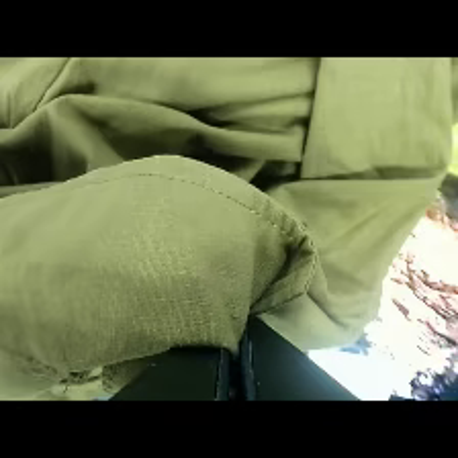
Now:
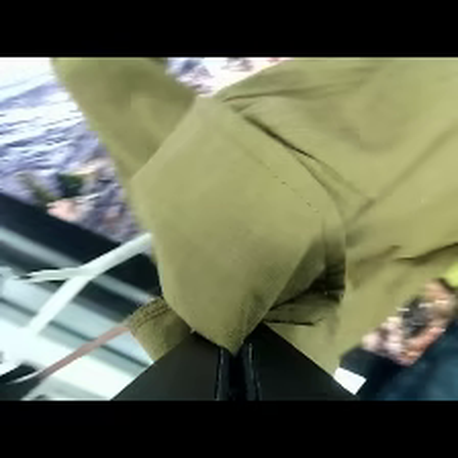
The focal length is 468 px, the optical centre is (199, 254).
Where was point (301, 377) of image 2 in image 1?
on the gripper
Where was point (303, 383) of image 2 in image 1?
on the gripper
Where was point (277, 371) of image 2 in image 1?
on the gripper
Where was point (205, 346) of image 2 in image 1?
on the gripper
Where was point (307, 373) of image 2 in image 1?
on the gripper
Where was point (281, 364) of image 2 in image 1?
on the gripper
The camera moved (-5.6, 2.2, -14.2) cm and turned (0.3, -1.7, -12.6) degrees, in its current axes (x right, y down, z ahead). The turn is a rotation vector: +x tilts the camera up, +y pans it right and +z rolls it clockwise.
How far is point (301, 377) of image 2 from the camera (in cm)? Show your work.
Same point in image 1: it moves with the camera, so can't triangulate
Depth by eye ≈ 11.7 cm
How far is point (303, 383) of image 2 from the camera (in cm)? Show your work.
Same point in image 1: it moves with the camera, so can't triangulate
Depth by eye ≈ 11.3 cm
